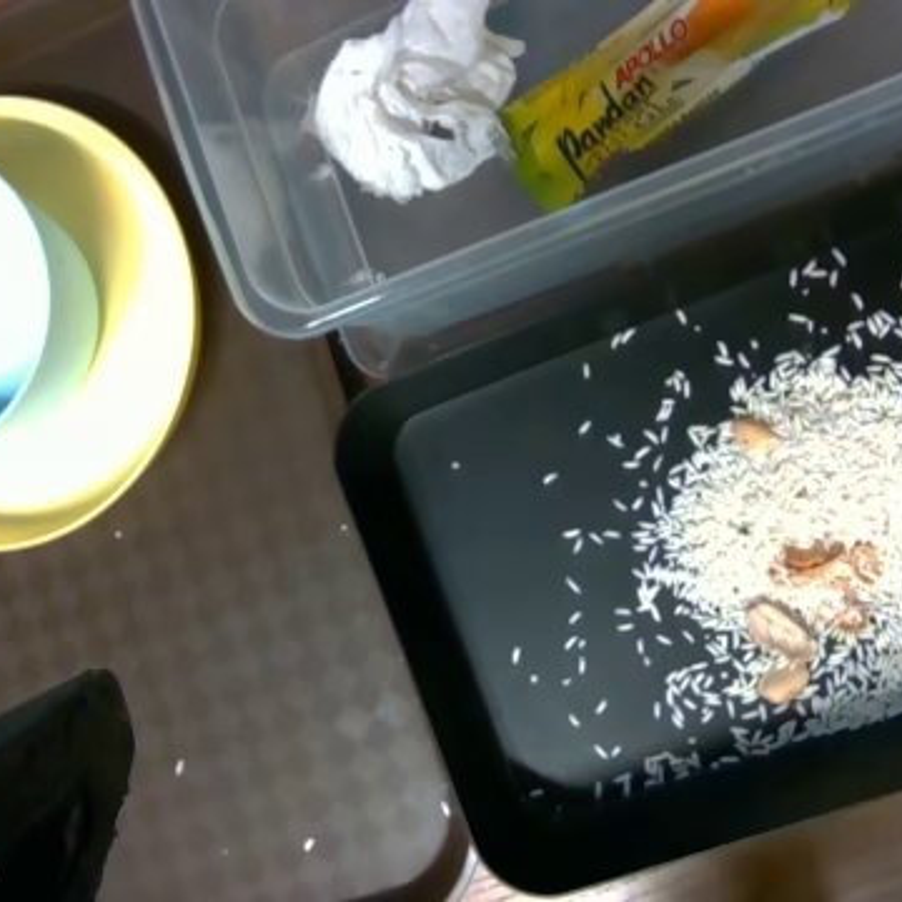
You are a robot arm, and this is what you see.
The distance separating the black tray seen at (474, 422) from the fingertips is 22.8 cm.
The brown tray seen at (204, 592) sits 27.4 cm from the gripper's fingertips.
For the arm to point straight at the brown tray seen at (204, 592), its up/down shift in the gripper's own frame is 12.2 cm down.
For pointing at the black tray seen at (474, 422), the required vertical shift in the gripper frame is down.
